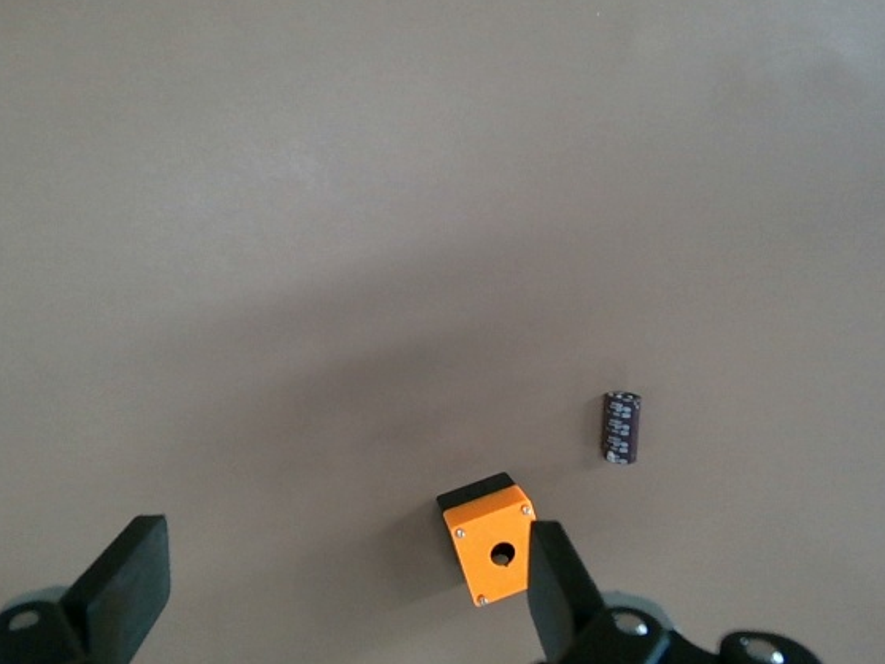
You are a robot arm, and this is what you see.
Does the cube at (488, 539) appear on the left or right relative to the tool tip? From what I can see, right.
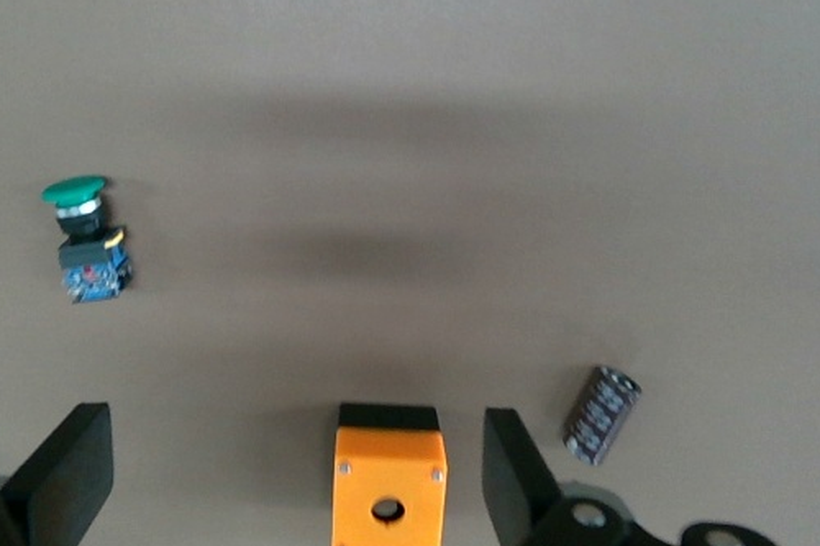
Does the small dark cylinder at (602, 414) appear on the left or right relative to the tool tip? From what I can see, right.
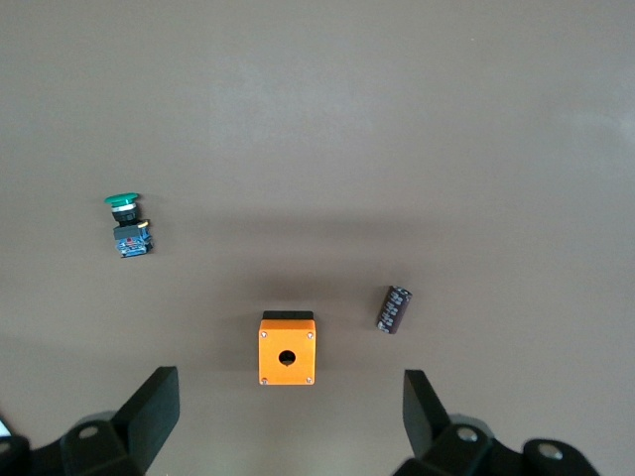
Does the cube at (286, 349) appear on the left or right relative to the tool tip? From what I can see, left.
